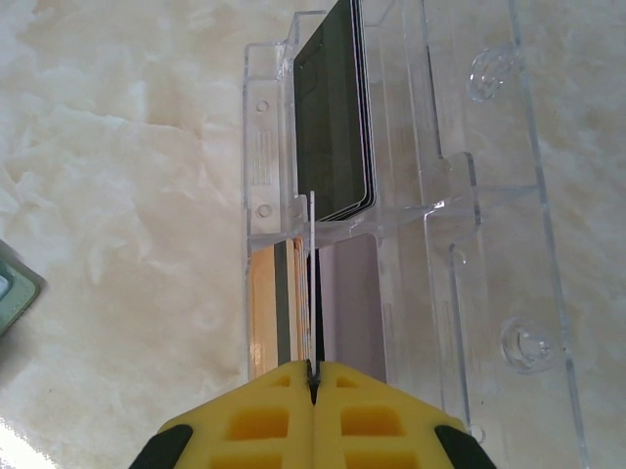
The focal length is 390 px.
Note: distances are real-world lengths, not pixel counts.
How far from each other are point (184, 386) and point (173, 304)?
0.135 feet

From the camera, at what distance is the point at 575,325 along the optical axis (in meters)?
0.212

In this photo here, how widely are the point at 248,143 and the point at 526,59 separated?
0.183m

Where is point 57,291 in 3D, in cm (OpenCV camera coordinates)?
(-13.0, 2.7, 19.3)

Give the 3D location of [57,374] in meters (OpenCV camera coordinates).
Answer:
(-0.125, 0.067, 0.186)

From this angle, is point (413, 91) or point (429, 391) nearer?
point (429, 391)

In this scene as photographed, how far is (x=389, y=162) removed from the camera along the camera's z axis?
0.220m

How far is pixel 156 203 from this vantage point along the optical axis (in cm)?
20.5

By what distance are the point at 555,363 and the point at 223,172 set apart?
0.685 ft

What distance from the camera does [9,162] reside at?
20.3cm

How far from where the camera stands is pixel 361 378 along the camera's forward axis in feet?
0.264

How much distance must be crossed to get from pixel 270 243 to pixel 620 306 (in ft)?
0.658

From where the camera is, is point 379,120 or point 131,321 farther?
point 379,120

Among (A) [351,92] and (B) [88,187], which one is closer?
(A) [351,92]

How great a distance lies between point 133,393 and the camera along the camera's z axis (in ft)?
0.615

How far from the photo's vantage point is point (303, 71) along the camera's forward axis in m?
0.175

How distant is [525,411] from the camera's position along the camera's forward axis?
0.201 metres

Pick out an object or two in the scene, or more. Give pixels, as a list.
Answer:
- card [312,283]
